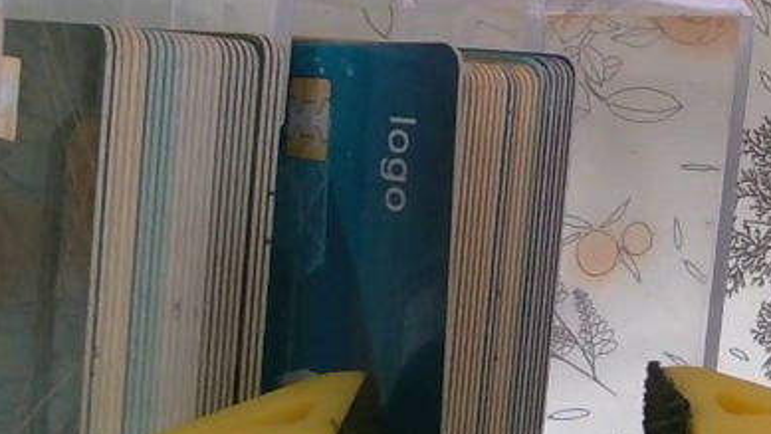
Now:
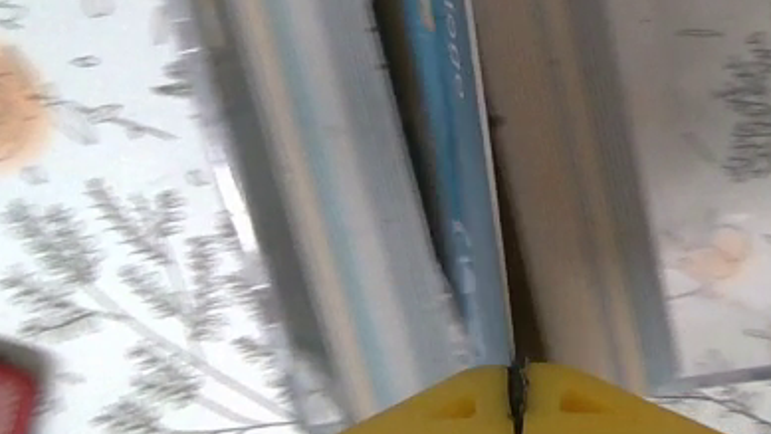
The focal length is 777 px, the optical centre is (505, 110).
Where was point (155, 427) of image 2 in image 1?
out of view
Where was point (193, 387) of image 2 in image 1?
out of view
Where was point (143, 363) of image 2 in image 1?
out of view
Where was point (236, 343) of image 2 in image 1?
out of view
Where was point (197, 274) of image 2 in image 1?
out of view
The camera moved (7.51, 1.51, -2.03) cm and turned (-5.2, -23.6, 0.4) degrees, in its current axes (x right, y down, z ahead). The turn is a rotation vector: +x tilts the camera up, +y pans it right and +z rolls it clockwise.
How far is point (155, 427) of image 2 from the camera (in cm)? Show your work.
In image 1: out of view, so can't triangulate
Estimated depth ≈ 19.0 cm
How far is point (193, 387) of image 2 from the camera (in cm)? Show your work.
In image 1: out of view, so can't triangulate
Estimated depth ≈ 18.9 cm
